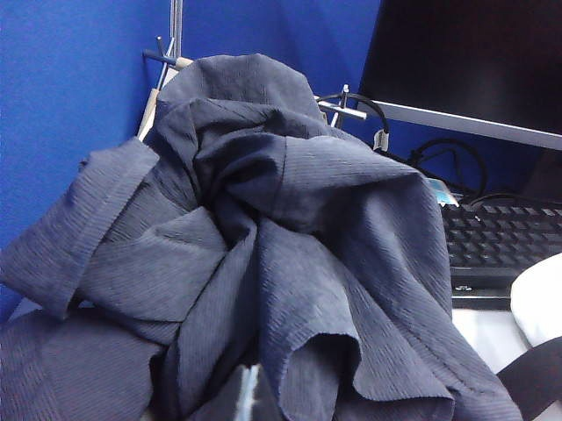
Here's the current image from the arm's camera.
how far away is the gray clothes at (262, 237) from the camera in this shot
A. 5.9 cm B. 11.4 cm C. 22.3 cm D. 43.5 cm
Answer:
C
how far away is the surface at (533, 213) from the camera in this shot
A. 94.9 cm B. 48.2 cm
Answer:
B
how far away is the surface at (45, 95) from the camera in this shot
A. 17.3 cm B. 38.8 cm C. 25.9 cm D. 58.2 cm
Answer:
C
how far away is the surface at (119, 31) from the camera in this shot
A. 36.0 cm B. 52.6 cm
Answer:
A
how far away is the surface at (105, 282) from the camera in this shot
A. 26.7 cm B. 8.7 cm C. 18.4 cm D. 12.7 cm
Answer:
C
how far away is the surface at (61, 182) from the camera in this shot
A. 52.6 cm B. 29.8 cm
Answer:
B
